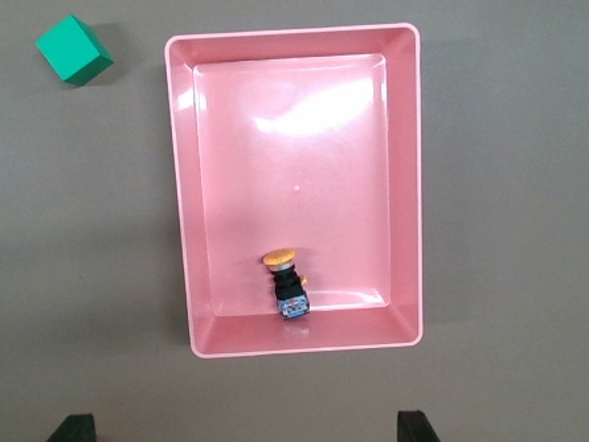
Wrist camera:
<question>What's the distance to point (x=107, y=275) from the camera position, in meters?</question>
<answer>0.610 meters</answer>
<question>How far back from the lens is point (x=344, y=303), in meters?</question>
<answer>0.627 meters</answer>
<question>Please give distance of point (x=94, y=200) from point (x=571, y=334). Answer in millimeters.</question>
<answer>606 millimeters</answer>
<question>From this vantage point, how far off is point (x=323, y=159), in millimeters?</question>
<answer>598 millimeters</answer>
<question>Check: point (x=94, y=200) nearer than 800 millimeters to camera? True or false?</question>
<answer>true</answer>
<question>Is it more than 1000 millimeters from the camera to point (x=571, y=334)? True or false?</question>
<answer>false</answer>
